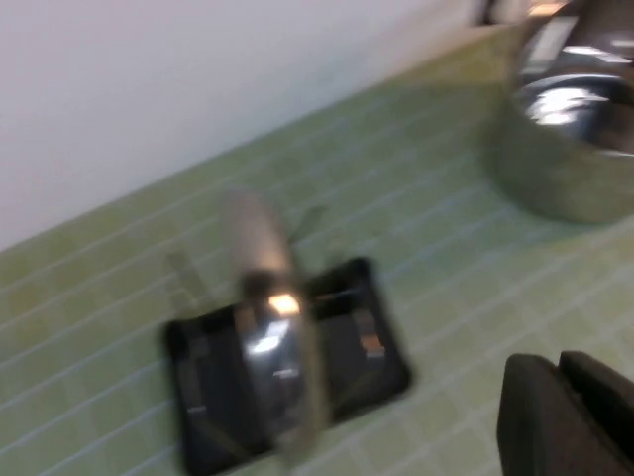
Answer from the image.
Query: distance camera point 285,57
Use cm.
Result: 63.1 cm.
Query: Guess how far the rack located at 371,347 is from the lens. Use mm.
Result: 562 mm.
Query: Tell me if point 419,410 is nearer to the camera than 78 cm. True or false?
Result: True.
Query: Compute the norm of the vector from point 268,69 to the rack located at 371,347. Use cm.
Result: 30.9 cm.
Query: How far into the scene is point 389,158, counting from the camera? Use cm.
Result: 67.2 cm.
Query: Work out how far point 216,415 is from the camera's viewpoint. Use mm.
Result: 546 mm.
